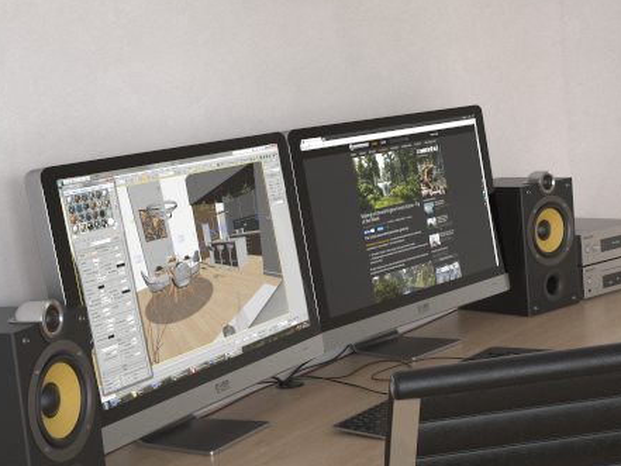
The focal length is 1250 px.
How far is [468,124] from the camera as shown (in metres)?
3.02

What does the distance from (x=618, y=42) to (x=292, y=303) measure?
170cm

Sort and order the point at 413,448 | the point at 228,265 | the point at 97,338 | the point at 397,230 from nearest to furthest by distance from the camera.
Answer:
the point at 413,448 < the point at 97,338 < the point at 228,265 < the point at 397,230

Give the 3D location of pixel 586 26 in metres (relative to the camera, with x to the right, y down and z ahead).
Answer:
(0.82, -0.62, 3.76)

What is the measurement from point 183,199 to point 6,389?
607 millimetres

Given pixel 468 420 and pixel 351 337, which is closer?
pixel 468 420

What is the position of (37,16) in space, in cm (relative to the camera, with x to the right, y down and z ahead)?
(-46, -37, 213)

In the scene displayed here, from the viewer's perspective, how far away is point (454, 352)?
2793mm

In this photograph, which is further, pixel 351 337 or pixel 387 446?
pixel 351 337

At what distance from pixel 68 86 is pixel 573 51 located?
6.68 feet

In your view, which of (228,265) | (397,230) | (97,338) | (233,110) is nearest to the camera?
(97,338)

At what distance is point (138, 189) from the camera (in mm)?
2122

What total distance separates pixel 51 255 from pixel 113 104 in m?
0.43

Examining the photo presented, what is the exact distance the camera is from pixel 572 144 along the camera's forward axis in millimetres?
3840

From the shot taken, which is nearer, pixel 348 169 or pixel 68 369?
pixel 68 369

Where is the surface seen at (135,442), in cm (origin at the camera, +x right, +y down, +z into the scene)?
(-32, 39, 230)

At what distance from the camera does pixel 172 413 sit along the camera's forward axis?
2.12m

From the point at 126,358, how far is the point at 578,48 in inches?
86.7

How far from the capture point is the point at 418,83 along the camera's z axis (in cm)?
314

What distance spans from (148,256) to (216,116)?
1.58 ft

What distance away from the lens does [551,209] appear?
3.14 meters

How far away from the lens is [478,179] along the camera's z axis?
3032mm

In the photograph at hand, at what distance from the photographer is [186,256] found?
2.21 meters
